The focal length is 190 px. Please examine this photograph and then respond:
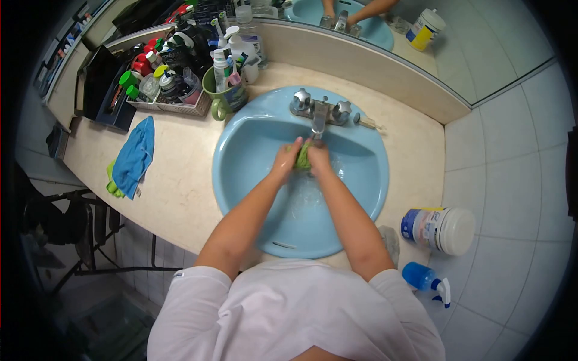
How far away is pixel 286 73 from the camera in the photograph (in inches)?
19.46

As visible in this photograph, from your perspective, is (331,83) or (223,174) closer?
(223,174)

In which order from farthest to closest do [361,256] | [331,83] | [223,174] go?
1. [331,83]
2. [223,174]
3. [361,256]

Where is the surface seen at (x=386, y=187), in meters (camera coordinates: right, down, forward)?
(0.237, 0.037, 0.460)

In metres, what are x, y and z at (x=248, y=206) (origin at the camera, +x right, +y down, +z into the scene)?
(-0.095, 0.063, 0.340)

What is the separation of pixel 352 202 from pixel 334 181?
2.34 inches

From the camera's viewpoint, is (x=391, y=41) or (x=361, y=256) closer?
(x=361, y=256)

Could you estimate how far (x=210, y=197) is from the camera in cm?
43.5

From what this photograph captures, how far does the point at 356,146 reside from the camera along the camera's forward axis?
0.49m

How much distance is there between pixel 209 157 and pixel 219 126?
0.296 ft

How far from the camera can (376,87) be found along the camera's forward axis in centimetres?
49.8

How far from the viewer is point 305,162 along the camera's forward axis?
47.0 cm

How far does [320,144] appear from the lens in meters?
0.45

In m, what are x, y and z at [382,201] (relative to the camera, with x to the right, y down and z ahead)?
(0.226, 0.076, 0.456)

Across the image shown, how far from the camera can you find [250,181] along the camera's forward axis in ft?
1.68

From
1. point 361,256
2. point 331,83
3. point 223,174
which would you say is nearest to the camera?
point 361,256

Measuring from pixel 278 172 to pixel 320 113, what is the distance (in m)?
0.16

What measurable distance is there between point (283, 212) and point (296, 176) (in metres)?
0.12

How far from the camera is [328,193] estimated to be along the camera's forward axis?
398 mm

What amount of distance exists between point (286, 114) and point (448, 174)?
593mm

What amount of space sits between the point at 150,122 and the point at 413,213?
83.3 cm

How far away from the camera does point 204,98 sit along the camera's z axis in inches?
16.72
